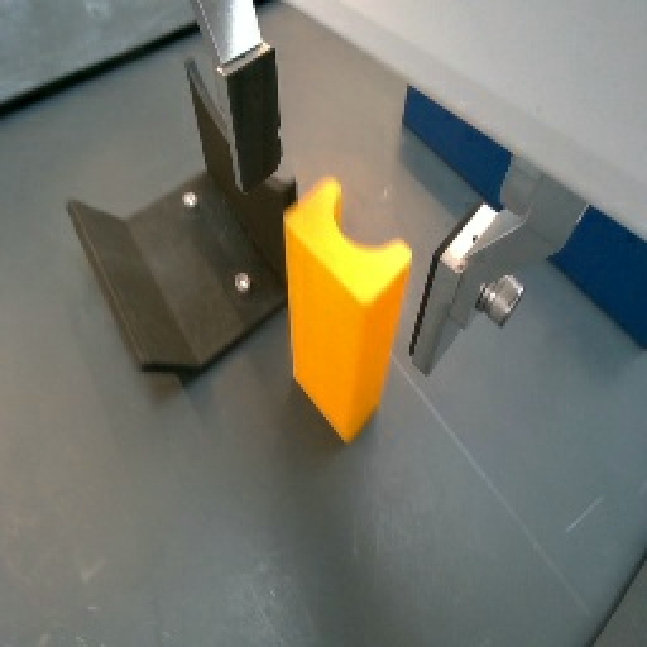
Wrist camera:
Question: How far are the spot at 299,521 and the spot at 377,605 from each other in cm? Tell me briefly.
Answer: 5 cm or so.

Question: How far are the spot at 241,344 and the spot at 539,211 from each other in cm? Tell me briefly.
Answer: 20 cm or so.

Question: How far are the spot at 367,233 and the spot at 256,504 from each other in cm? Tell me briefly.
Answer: 17 cm or so.

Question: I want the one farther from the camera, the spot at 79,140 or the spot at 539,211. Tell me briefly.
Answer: The spot at 79,140.

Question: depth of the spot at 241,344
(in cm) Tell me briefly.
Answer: 26 cm, roughly.

